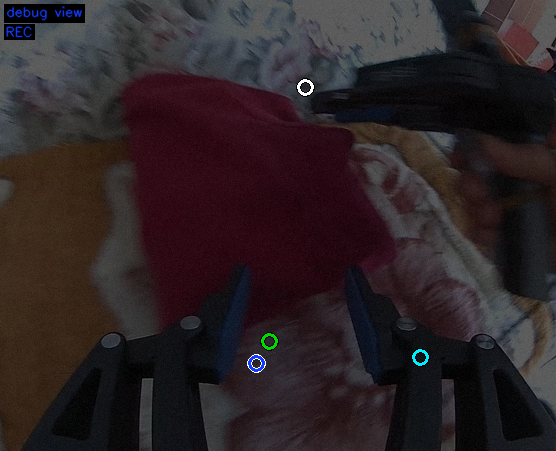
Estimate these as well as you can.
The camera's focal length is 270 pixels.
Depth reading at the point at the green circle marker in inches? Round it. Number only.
7

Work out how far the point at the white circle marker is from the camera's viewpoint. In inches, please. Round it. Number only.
13

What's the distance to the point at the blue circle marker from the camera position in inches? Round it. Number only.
6

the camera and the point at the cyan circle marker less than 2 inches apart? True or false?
False.

